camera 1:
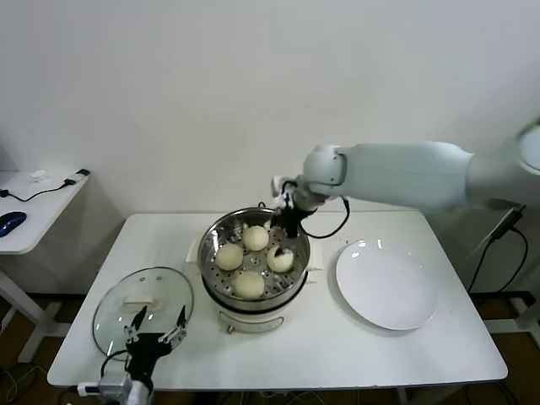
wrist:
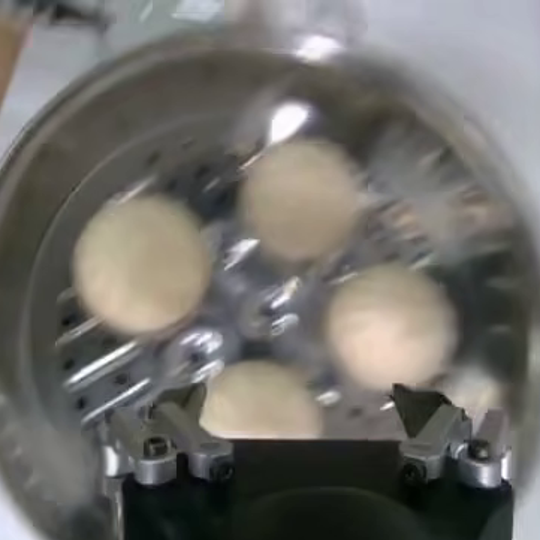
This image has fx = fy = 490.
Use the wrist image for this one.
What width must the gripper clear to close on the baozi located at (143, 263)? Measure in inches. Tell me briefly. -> The true width of the baozi located at (143, 263) is 3.0 in.
